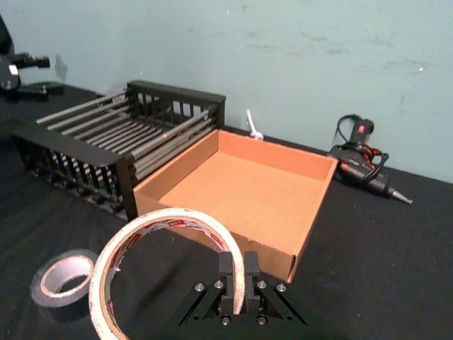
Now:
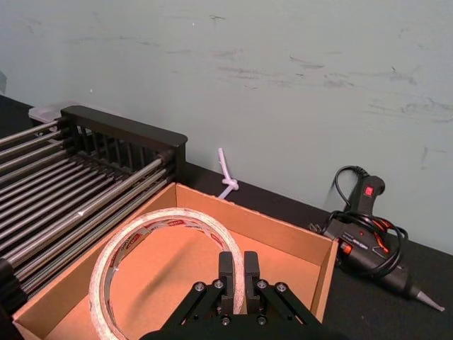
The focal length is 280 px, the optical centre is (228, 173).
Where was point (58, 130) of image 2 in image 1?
[126, 98]
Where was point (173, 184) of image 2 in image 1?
[216, 131]
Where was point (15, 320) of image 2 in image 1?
[134, 192]
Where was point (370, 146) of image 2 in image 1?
[362, 97]
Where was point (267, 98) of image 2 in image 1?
[285, 66]
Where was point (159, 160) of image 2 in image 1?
[206, 111]
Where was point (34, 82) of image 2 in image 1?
[91, 69]
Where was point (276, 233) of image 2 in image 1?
[293, 160]
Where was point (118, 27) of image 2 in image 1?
[167, 19]
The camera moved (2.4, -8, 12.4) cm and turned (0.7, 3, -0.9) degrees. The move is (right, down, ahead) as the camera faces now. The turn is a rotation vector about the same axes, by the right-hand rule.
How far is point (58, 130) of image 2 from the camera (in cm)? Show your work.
Match in image 1: (126, 98)
Lens distortion: small
Without the rotation = (126, 98) rotated by (-0.7, -3, 0.9) degrees = (111, 98)
Shift in x = 111 − 58 = 53 px
Pixels from centre = 111 − 228 = -117 px
Depth = (focal length × move right − pixels from centre × move ahead) / shift = (280 × 2.4 − (-117) × 12.4) / 53 = (672 − (-1450.8)) / 53 = 2122.8 / 53 = 40.1 cm
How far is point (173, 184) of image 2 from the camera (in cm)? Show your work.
Match in image 1: (216, 131)
Lens distortion: small
Without the rotation = (216, 131) rotated by (-0.7, -3, 0.9) degrees = (202, 134)
Shift in y = 134 − 184 = -50 px
Pixels from centre = 134 − 173 = -39 px
Depth = (focal length × move down − pixels from centre × move ahead) / shift = (280 × (-8) − (-39) × 12.4) / (-50) = (-2240 − (-483.6)) / (-50) = -1756.4 / (-50) = 35.1 cm
